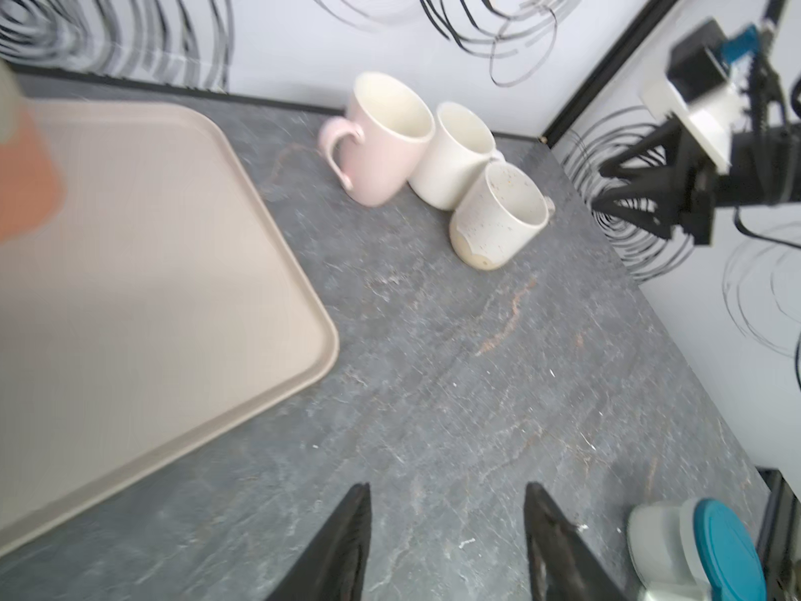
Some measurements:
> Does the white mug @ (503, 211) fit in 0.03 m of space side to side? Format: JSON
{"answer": false}
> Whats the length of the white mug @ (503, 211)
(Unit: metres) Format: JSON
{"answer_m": 0.123}
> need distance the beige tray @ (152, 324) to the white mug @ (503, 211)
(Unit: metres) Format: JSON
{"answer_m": 0.303}
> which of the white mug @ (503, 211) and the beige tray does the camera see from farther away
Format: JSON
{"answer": "white mug"}
